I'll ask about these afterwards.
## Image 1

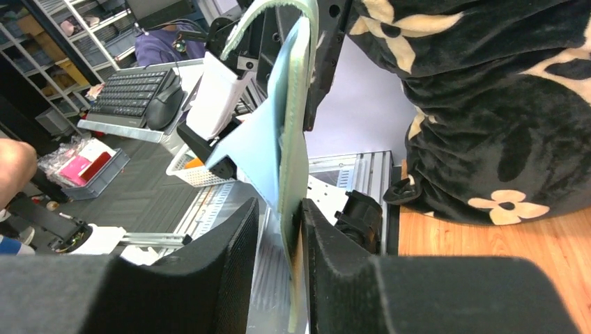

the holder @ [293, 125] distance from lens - 124mm
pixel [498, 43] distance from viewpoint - 359mm
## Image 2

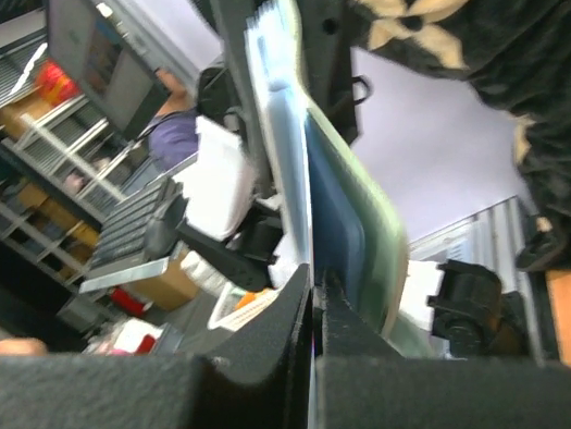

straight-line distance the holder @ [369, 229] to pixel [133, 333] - 3804mm
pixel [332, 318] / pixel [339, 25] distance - 177mm
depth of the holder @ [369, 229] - 139mm
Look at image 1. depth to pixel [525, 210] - 496mm
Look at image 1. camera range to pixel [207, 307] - 61mm
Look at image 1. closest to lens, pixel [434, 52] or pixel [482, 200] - pixel [434, 52]
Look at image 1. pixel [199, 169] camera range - 904mm
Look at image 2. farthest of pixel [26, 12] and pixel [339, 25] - pixel [26, 12]
